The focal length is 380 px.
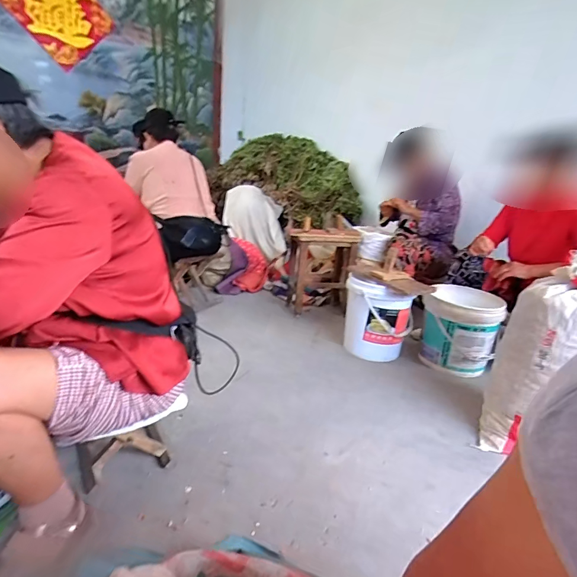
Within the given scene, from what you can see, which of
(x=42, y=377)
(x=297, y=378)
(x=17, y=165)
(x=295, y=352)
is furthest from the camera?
(x=295, y=352)

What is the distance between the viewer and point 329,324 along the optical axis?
1980mm

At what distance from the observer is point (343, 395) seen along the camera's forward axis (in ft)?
4.418

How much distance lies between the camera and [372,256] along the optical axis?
2014 mm

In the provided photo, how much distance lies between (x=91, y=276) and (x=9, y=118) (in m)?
0.303

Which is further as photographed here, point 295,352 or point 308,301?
point 308,301

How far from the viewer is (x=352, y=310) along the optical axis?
1.637 m

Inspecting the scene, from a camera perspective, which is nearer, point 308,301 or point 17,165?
point 17,165

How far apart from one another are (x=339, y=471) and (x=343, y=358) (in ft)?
2.093

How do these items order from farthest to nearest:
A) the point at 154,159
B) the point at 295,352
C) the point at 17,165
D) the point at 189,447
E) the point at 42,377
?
the point at 154,159 > the point at 295,352 > the point at 189,447 > the point at 17,165 > the point at 42,377

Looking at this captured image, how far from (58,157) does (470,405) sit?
1.405 m

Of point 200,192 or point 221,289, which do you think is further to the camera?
point 221,289

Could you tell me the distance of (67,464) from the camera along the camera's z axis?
35.45 inches

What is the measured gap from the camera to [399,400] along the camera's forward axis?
1339 mm

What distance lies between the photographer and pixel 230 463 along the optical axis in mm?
1007

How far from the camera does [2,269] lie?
1.910ft

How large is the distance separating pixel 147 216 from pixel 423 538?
35.88 inches

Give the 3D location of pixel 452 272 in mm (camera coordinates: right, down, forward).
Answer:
(751, -72, 1751)

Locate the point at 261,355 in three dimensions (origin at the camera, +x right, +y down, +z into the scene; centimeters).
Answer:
(-10.6, 26.3, 151.1)

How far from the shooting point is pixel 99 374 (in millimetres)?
697

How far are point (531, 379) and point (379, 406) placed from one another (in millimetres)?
457

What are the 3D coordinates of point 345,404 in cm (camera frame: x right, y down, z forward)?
(19.1, 39.1, 129.6)

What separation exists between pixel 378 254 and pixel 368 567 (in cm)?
147.4
